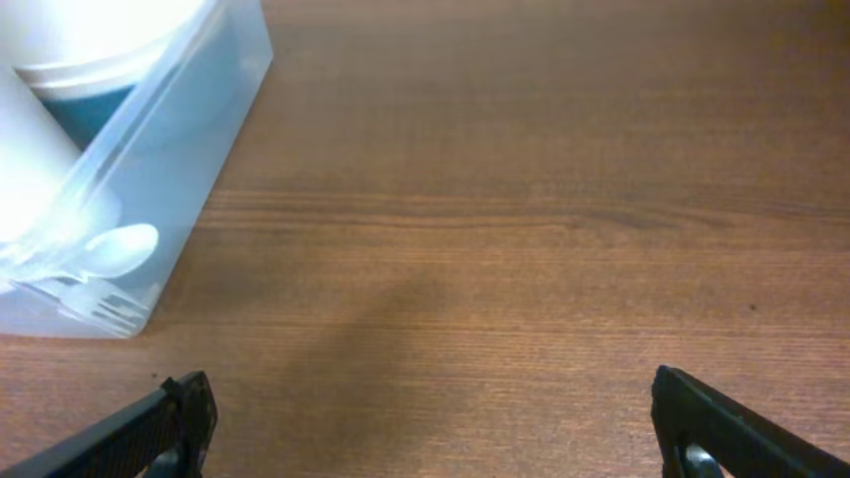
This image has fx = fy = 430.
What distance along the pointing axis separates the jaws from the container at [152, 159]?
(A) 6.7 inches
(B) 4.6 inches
A
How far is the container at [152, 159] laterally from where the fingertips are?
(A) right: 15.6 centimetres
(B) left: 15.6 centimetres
B
